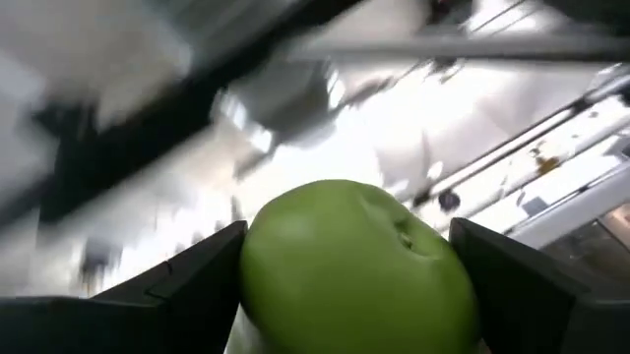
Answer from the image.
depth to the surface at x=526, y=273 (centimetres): 7.2
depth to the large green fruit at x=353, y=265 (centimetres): 7.5
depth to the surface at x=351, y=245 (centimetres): 7.7
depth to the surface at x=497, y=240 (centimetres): 8.6
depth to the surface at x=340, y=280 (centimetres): 7.5
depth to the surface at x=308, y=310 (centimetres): 7.4
